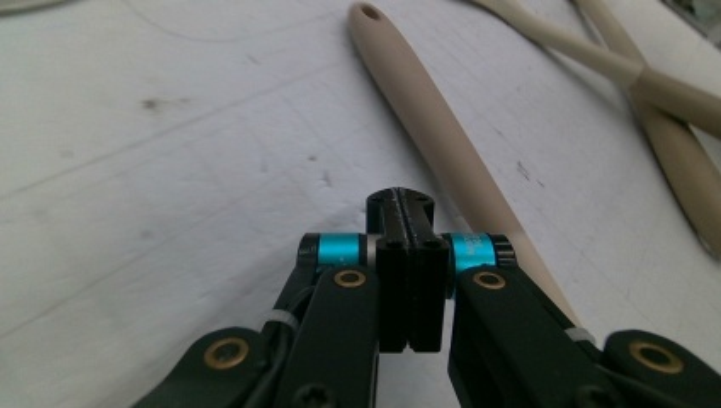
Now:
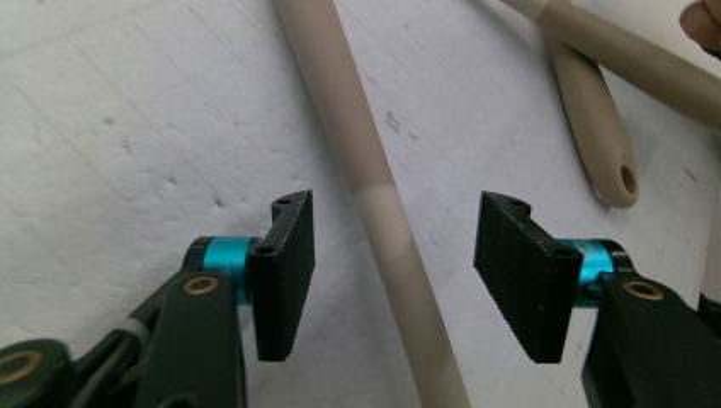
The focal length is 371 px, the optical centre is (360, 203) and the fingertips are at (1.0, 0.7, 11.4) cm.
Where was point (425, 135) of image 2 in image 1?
[551, 183]
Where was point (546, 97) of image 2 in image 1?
[642, 153]
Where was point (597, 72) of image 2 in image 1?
[689, 131]
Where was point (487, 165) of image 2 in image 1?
[605, 213]
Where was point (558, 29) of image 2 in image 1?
[650, 95]
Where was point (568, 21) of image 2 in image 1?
[659, 88]
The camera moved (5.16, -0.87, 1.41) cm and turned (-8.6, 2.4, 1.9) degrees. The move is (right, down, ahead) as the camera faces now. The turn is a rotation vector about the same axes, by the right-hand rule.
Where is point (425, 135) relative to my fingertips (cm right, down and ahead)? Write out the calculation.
Match in image 1: (551, 183)
Lens distortion: small
Without the rotation = (551, 183) rotated by (8.6, -2.4, -1.9) degrees = (534, 121)
Parallax in x = 534 - 425 = 109 px
Pixels from centre = 534 - 360 = 174 px
Depth = (focal length * move right - pixels from centre * move ahead) / parallax = (371 * 5.16 - 174 * 1.41) / 109 = (1914.36 - 245.34) / 109 = 1669.02 / 109 = 15.3 cm
Right of the camera = (x - centre x) * depth / focal length = (425 - 360) * 15.3 / 371 = 2.7 cm
Down from the camera = (y - centre y) * depth / focal length = (135 - 203) * 15.3 / 371 = -2.8 cm
Offset = (right, down, depth) - fingertips = (2.7, -2.8, 15.3) - (1.0, 0.7, 11.4) = (1.7, -3.5, 3.9) cm
Between the fingers? no
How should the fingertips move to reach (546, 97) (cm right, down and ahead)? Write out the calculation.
Match in image 1: (642, 153)
Lens distortion: small
Without the rotation = (642, 153) rotated by (8.6, -2.4, -1.9) degrees = (624, 88)
Parallax in x = 624 - 546 = 78 px
Pixels from centre = 624 - 360 = 264 px
Depth = (focal length * move right - pixels from centre * move ahead) / parallax = (371 * 5.16 - 264 * 1.41) / 78 = (1914.36 - 372.24) / 78 = 1542.12 / 78 = 19.8 cm
Right of the camera = (x - centre x) * depth / focal length = (546 - 360) * 19.8 / 371 = 9.9 cm
Down from the camera = (y - centre y) * depth / focal length = (97 - 203) * 19.8 / 371 = -5.7 cm
Offset = (right, down, depth) - fingertips = (9.9, -5.7, 19.8) - (1.0, 0.7, 11.4) = (8.9, -6.4, 8.4) cm
Between the fingers? no
